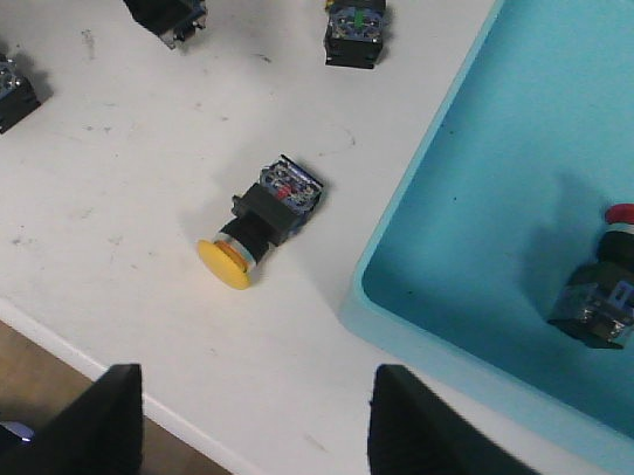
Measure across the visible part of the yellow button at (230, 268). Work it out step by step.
Actual span ≈ 3.7 cm
Edge pixels: (198, 244), (249, 283)
Apparent span = √((249 − 198)² + (283 − 244)²) = 64 px
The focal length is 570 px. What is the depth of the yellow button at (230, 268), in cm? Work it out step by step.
Depth = focal length × actual span ÷ apparent span = 570 × 3.7 ÷ 64 = 33.0 cm
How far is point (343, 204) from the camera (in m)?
0.368
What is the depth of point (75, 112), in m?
0.375
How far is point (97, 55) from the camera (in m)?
0.386
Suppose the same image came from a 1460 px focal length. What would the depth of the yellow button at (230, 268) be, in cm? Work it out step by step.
Depth = focal length × actual span ÷ apparent span = 1460 × 3.7 ÷ 64 = 84.4 cm
